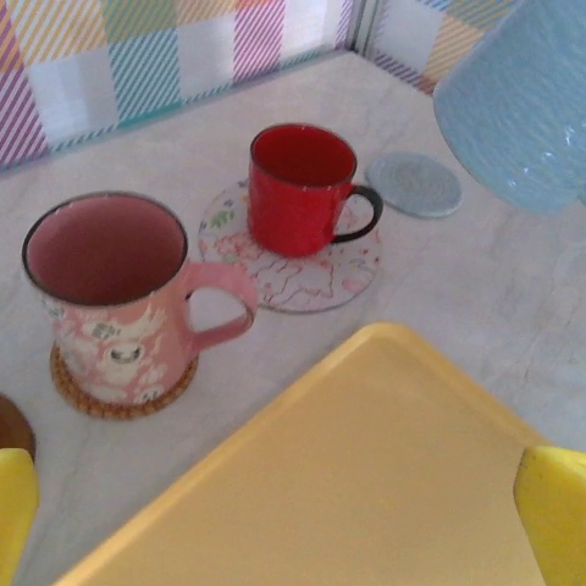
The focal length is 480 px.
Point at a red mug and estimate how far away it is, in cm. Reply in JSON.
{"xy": [304, 165], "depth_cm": 44.5}
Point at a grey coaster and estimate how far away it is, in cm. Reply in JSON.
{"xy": [413, 182], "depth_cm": 52.7}
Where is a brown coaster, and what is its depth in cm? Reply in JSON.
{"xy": [100, 409], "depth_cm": 32.7}
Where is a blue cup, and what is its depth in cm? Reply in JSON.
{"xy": [559, 97], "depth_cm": 20.7}
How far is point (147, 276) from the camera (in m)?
0.322
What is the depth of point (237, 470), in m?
0.313
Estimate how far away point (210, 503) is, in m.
0.299
